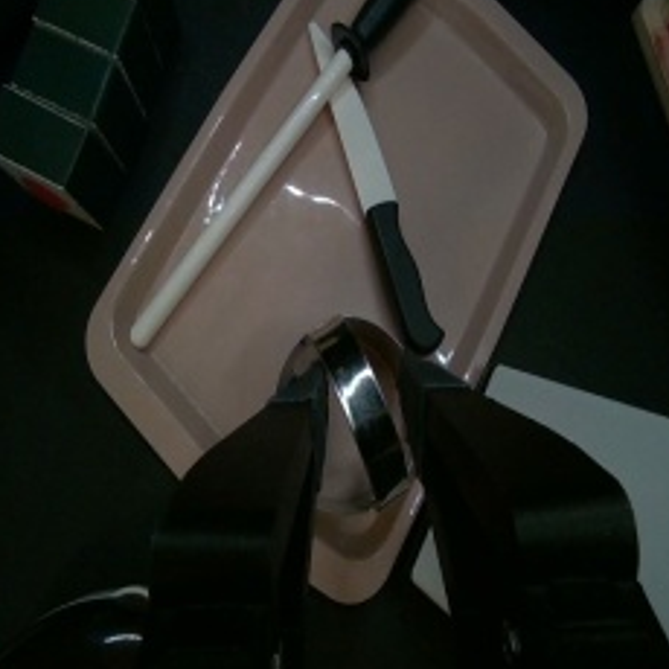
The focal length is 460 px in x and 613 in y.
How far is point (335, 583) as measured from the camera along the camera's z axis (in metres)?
0.189

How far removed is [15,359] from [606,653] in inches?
8.88

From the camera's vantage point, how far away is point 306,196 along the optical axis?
21.7 cm

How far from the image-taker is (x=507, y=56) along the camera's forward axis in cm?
22.6

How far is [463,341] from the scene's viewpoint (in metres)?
0.211

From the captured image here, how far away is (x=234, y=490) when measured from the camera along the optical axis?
0.081 m

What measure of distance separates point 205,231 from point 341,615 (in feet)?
0.455

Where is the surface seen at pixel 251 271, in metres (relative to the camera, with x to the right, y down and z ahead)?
(-0.038, -0.022, 0.210)

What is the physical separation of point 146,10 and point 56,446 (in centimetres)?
14.6

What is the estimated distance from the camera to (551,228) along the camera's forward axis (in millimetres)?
222

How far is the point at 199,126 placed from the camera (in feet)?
0.729

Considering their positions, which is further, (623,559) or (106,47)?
(106,47)

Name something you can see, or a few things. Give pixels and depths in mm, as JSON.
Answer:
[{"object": "knife", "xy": [408, 269], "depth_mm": 200}, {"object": "pink tray", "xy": [507, 129], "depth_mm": 228}, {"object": "cookie cutter", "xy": [367, 440], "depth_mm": 134}]

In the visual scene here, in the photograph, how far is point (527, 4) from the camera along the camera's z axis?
0.242m

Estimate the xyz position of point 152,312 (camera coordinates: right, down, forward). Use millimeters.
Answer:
(-80, -7, 202)

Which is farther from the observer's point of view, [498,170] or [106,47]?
[498,170]

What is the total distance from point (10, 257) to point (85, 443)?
0.243 feet
